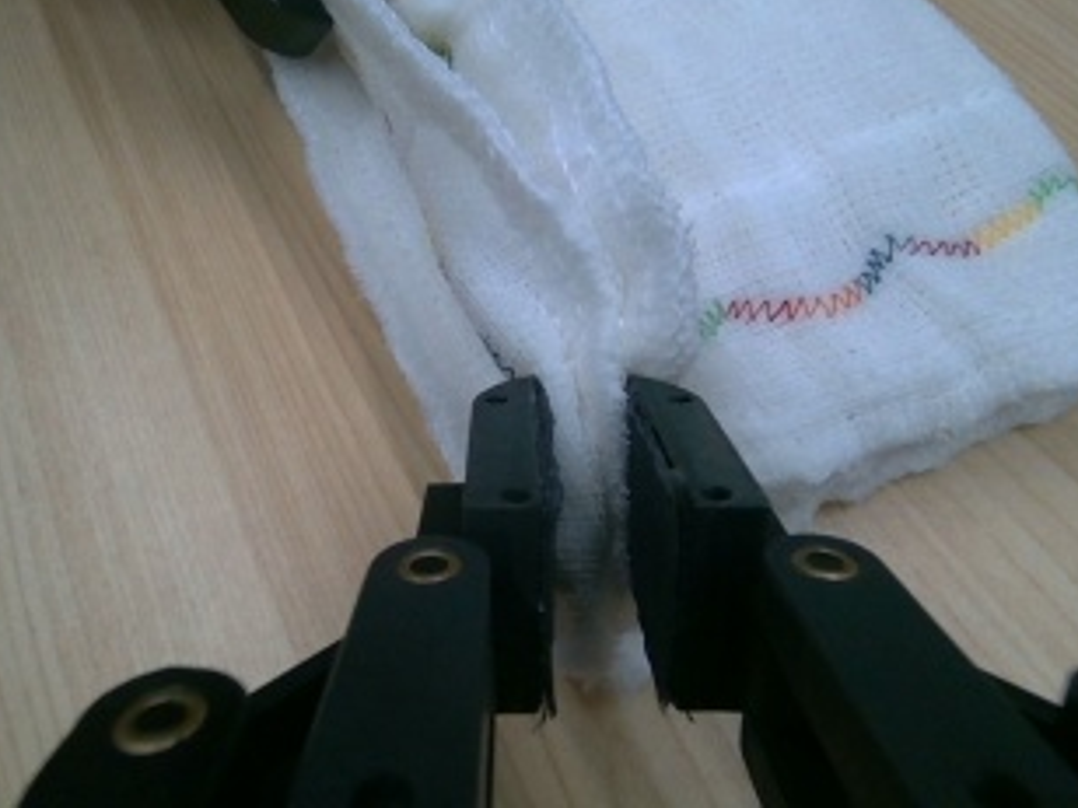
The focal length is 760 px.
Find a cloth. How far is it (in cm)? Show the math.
Location: (705, 180)
Opposite edges: (400, 361), (956, 28)
Size in pixels = √((956 − 400)² + (361 − 28)²) = 648 px
Physical size ≈ 12.2 cm
Distance = focal length × physical size / size in pixels = 760 × 12.2 / 648 = 14.3 cm
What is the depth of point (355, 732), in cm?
5.1
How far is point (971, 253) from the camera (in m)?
0.129
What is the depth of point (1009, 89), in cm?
13.9
